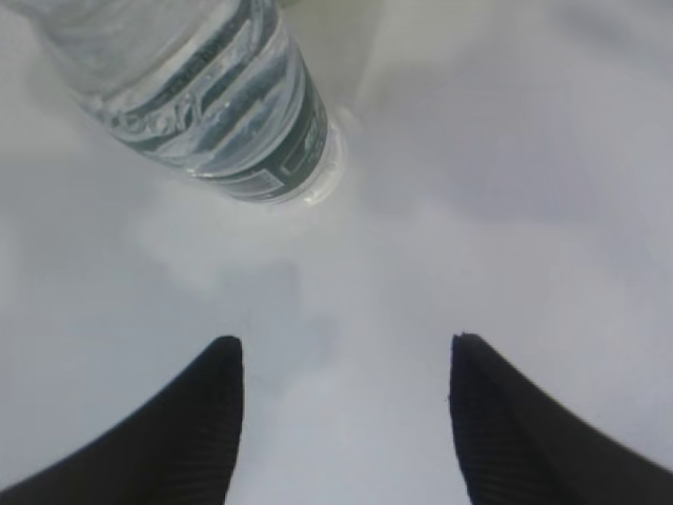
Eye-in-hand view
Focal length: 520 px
sideways offset the bottle located at [197, 83] vs gripper
Reply in plain English.

3.6 centimeters to the left.

distance from camera to the bottle located at [197, 83]? Reply in plain English.

About 12.3 centimeters from the camera.

Please tell me if, in the camera image, the end effector must shift up or down to be aimed at the bottle located at [197, 83]. Reply in plain English.

Nudge it up.

